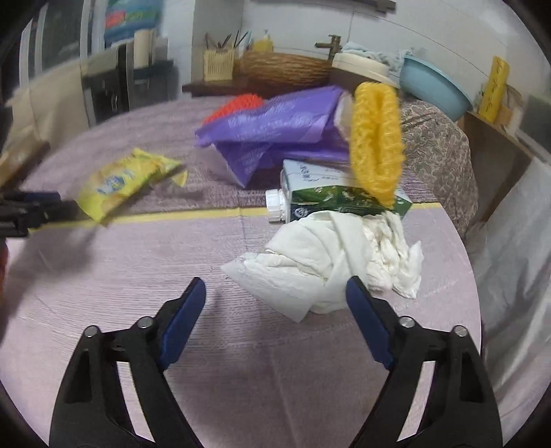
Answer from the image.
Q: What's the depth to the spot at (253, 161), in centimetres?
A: 18.1 centimetres
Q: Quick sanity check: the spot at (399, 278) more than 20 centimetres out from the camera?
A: No
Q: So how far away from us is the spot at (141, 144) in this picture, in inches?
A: 10.8 inches
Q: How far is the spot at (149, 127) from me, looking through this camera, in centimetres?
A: 32.1 centimetres
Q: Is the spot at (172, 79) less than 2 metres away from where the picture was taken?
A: Yes
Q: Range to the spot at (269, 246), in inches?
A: 5.1 inches
